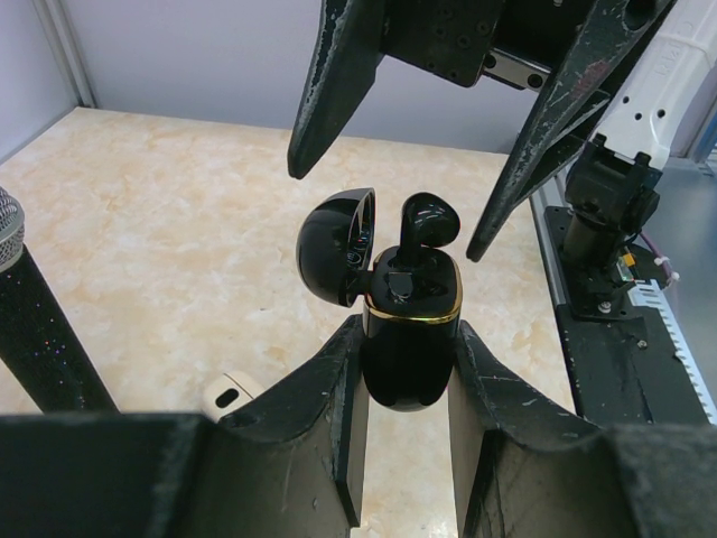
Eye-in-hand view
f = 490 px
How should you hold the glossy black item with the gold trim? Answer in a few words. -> Gently, by its lower body, kept upright.
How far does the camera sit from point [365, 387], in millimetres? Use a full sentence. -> Relative to the camera, point [365, 387] sits at a depth of 120 mm.
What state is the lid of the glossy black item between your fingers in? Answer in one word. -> Open
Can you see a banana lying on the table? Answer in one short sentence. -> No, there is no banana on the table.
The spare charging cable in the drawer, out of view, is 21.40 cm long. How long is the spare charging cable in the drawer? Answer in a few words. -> 21.40 cm long
